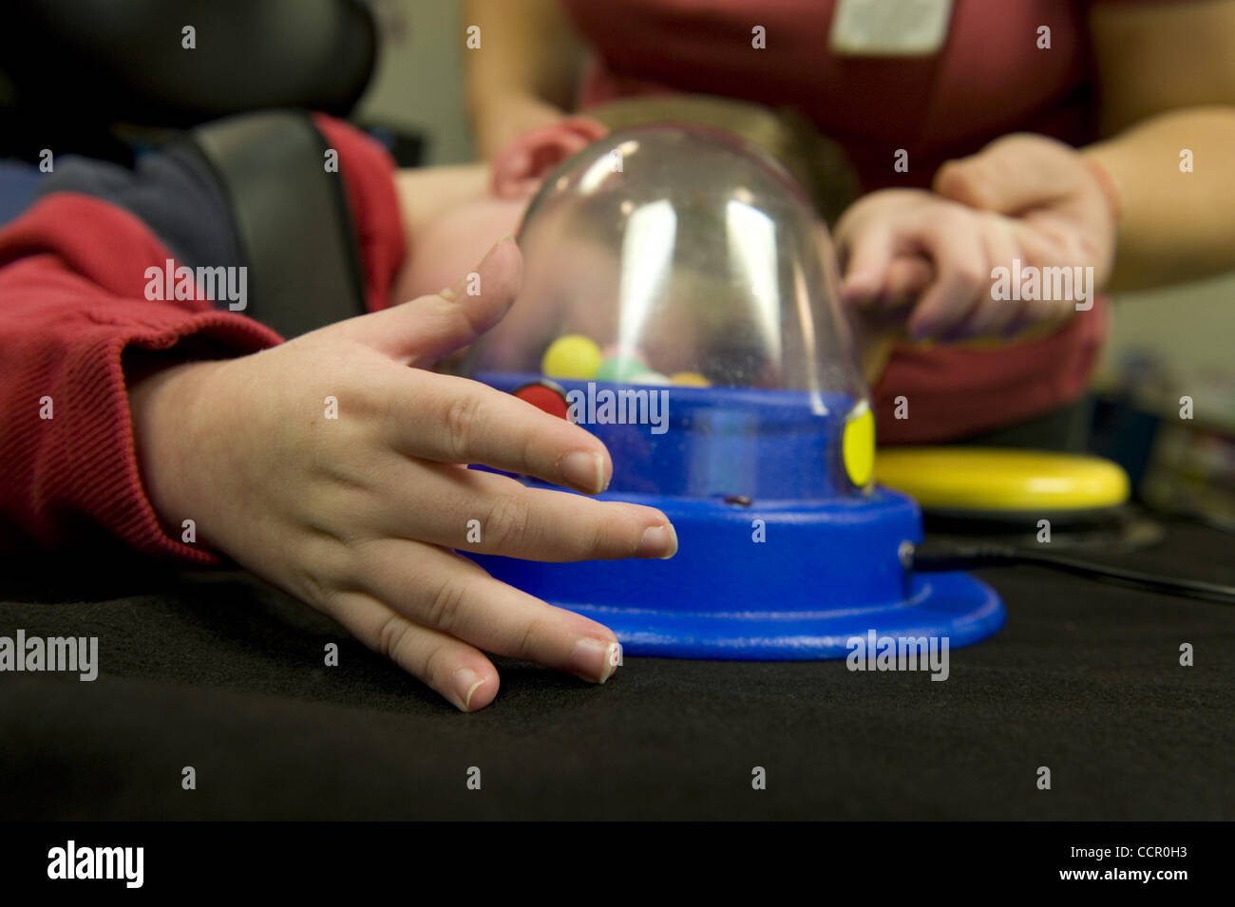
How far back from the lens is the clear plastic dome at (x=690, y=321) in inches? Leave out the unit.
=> 20.2
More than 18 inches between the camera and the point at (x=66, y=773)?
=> no
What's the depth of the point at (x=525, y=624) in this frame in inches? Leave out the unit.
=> 16.1
